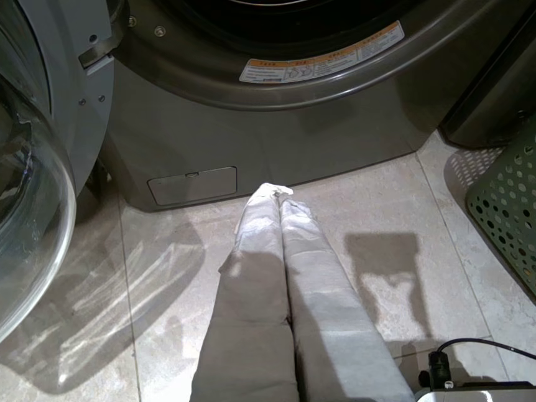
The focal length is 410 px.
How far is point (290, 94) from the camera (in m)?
0.583
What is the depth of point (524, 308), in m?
0.766
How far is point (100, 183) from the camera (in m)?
0.841
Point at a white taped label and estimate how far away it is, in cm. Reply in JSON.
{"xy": [263, 72], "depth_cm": 55.7}
